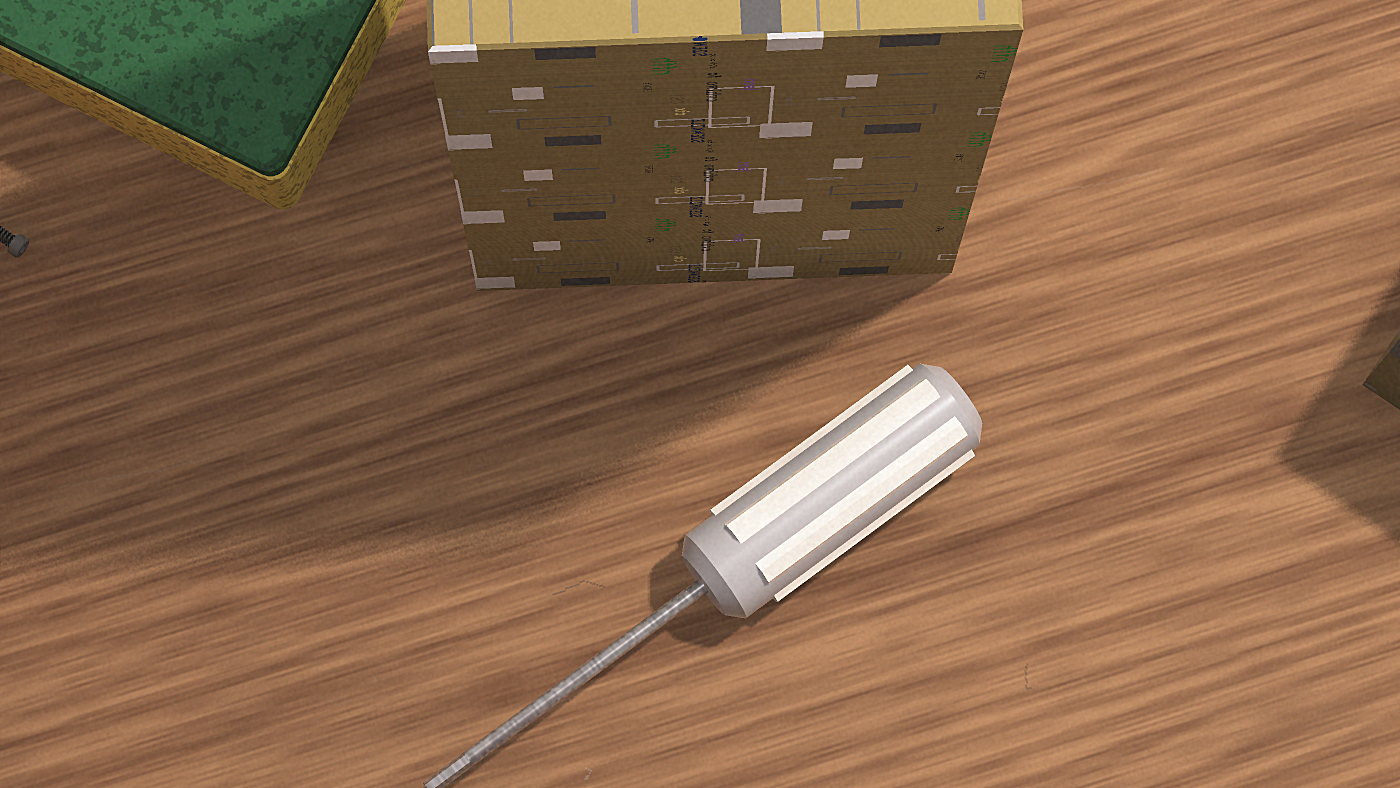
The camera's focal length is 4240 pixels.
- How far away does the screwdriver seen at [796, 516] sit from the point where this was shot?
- 84.1 centimeters
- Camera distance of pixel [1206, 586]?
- 86.1 centimeters
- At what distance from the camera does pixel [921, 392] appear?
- 84.6 centimeters
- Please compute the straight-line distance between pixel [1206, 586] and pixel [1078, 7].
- 12.4 centimeters
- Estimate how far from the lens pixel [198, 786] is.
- 85.2 centimeters
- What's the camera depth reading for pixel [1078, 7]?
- 88.4 centimeters
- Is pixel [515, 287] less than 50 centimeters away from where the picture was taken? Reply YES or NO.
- NO
